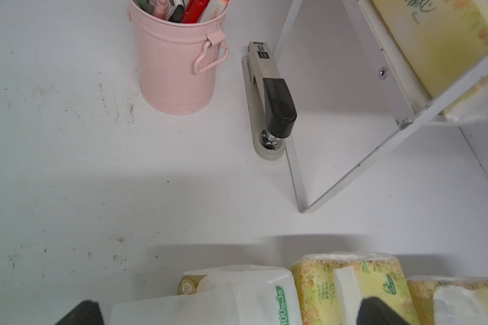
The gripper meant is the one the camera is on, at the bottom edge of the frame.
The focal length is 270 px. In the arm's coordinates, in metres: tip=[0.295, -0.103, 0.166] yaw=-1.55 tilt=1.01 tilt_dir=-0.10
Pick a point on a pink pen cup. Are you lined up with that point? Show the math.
Pink pen cup: at (177, 50)
Going straight down, the gripper lands at: (203, 320)
Gap right in the picture ≈ -0.039 m
Gap up in the picture ≈ 0.199 m
Picture right, in the arm's axes = (cos(yaw), sin(yaw)) = (cos(-1.55), sin(-1.55)) = (0.021, -1.000)
Picture up, in the arm's axes = (-sin(yaw), cos(yaw)) = (1.000, 0.021)
Move = gap right * picture right + gap up * picture up = -0.039 * (0.021, -1.000) + 0.199 * (1.000, 0.021) = (0.198, 0.043) m
Target = tip + move = (0.295, -0.103) + (0.198, 0.043) = (0.493, -0.060) m
Length of the move = sqrt(0.198^2 + 0.043^2) = 0.203 m
Lined up (within 0.02 m)? 0.203 >= 0.02, so no
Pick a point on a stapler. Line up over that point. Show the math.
Stapler: at (270, 100)
Going straight down, the gripper lands at: (203, 320)
Gap right in the picture ≈ 0.060 m
Gap up in the picture ≈ 0.191 m
Picture right, in the arm's axes = (cos(yaw), sin(yaw)) = (cos(-1.55), sin(-1.55)) = (0.021, -1.000)
Picture up, in the arm's axes = (-sin(yaw), cos(yaw)) = (1.000, 0.021)
Move = gap right * picture right + gap up * picture up = 0.060 * (0.021, -1.000) + 0.191 * (1.000, 0.021) = (0.192, -0.056) m
Target = tip + move = (0.295, -0.103) + (0.192, -0.056) = (0.487, -0.159) m
Length of the move = sqrt(0.192^2 + (-0.056)^2) = 0.200 m
Already lined up (within 0.02 m)? 0.200 >= 0.02, so no
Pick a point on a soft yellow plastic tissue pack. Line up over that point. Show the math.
Soft yellow plastic tissue pack: at (379, 271)
Going straight down, the gripper lands at: (203, 320)
Gap right in the picture ≈ 0.150 m
Gap up in the picture ≈ 0.035 m
Picture right, in the arm's axes = (cos(yaw), sin(yaw)) = (cos(-1.55), sin(-1.55)) = (0.021, -1.000)
Picture up, in the arm's axes = (-sin(yaw), cos(yaw)) = (1.000, 0.021)
Move = gap right * picture right + gap up * picture up = 0.150 * (0.021, -1.000) + 0.035 * (1.000, 0.021) = (0.038, -0.149) m
Target = tip + move = (0.295, -0.103) + (0.038, -0.149) = (0.333, -0.252) m
Length of the move = sqrt(0.038^2 + (-0.149)^2) = 0.154 m
Already lined up (within 0.02 m)? 0.154 >= 0.02, so no
